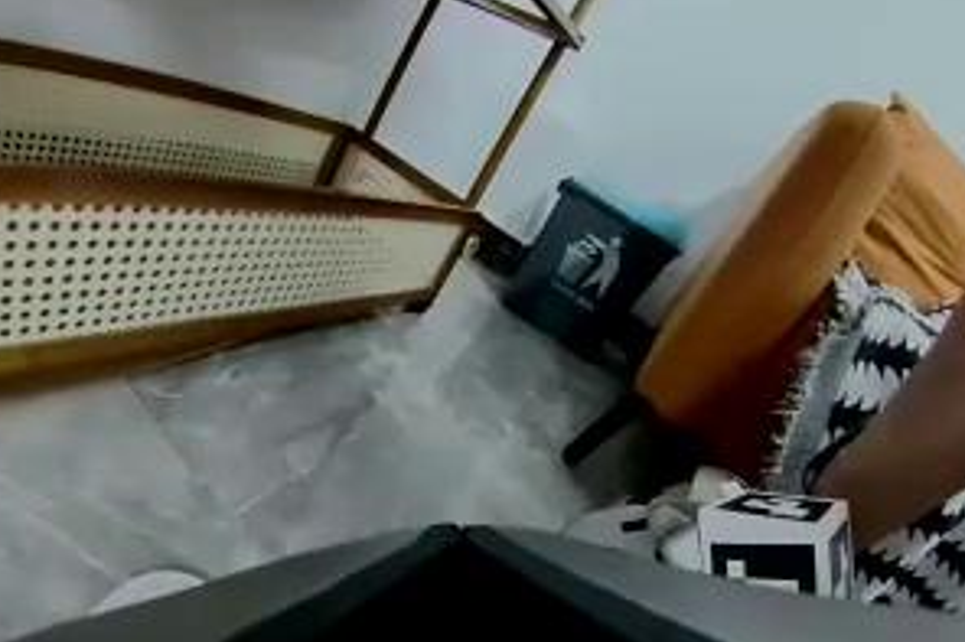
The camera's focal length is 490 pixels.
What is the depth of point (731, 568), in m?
0.194
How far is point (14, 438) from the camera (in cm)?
26.3
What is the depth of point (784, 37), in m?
0.905
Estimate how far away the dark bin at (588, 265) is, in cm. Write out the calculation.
Physical span ≈ 23.5 cm
Edges: (534, 241), (634, 303)
Span in the image = √((634 − 534)² + (303 − 241)²) = 118 px
Distance from the camera = focal length × physical span ÷ span in the image = 490 × 23.5 ÷ 118 = 97.6 cm
